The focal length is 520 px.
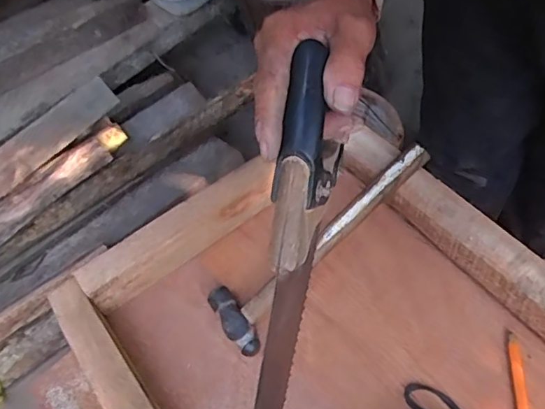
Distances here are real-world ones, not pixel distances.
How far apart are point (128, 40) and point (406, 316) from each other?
882 mm

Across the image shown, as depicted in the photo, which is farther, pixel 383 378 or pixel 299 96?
pixel 383 378

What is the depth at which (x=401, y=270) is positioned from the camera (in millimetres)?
586

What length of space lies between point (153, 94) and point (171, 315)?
70.4cm

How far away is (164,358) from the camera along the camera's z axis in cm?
56.4

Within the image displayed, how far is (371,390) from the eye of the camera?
0.527m

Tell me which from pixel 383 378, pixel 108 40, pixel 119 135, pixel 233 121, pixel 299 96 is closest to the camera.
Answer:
pixel 299 96

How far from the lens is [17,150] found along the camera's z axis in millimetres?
921

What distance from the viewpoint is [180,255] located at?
1.965 feet

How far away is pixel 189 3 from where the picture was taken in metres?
1.127

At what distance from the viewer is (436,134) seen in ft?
2.332

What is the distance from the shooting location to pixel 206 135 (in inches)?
44.88

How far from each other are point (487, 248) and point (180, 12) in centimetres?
87.6

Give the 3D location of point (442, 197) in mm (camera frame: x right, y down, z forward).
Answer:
(191, -8, 569)

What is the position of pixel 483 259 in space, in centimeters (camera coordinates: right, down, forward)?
(21.7, 5.6, 52.4)

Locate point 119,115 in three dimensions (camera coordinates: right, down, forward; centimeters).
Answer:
(-31.9, -19.1, 110.8)

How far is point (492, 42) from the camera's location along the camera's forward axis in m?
0.565

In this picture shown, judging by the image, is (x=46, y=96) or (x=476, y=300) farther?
(x=46, y=96)

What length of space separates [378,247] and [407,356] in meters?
0.124

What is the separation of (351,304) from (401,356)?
0.075 metres

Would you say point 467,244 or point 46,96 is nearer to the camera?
point 467,244

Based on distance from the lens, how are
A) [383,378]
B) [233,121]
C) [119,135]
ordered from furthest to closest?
[233,121], [119,135], [383,378]

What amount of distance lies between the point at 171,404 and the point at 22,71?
812 mm
